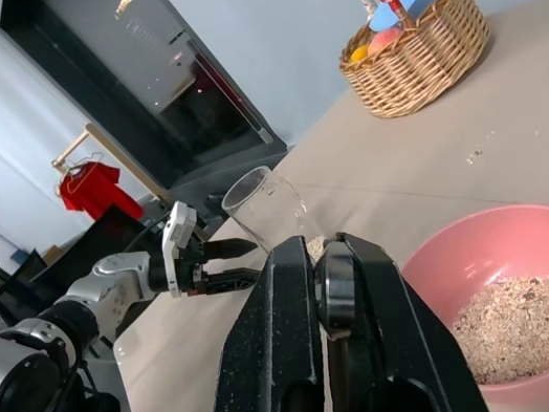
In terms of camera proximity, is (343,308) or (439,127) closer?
(343,308)

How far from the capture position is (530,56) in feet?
1.572

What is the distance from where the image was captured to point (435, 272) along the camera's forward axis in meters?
0.309

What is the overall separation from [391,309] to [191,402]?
0.430 metres

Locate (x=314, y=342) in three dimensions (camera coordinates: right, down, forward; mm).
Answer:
(6, 20, 62)

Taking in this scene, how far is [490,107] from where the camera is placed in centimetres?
46.2

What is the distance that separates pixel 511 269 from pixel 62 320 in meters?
0.389

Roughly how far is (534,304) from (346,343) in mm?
248

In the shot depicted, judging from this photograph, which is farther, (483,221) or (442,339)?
(483,221)

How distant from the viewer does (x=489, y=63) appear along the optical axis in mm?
529

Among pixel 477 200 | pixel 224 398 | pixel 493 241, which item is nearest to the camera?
pixel 224 398

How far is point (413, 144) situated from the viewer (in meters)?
0.520

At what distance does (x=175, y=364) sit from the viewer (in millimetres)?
508

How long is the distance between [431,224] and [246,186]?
0.627 feet

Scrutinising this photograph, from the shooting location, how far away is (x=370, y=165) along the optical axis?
1.829 feet

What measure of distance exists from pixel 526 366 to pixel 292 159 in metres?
0.578

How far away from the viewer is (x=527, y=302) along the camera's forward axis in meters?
0.263

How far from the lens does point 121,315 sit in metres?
0.461

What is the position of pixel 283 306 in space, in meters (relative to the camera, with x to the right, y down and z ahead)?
(0.001, 0.016, 0.067)

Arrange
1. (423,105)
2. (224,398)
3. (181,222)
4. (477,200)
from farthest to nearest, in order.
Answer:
(423,105) > (181,222) > (477,200) > (224,398)

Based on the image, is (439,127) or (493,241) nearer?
(493,241)

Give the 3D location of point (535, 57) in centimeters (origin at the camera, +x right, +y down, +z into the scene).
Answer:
(29.8, -17.0, 47.3)

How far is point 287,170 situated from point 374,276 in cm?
68.2
